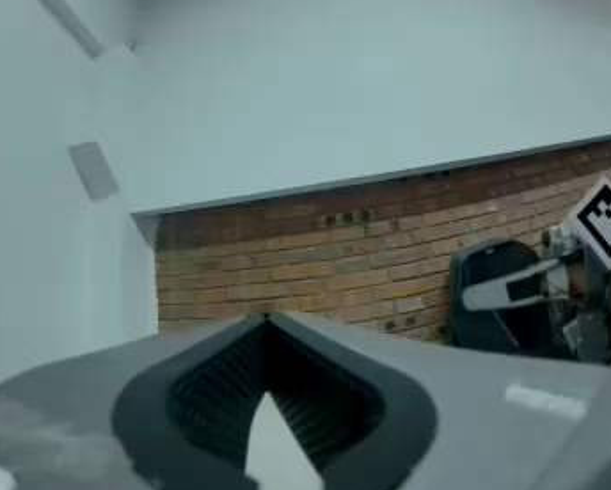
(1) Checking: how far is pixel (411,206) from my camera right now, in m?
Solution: Approximately 1.003 meters.
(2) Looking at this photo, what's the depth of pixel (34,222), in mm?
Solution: It's about 563 millimeters away.
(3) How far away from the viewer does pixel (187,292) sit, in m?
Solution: Roughly 0.991 meters.
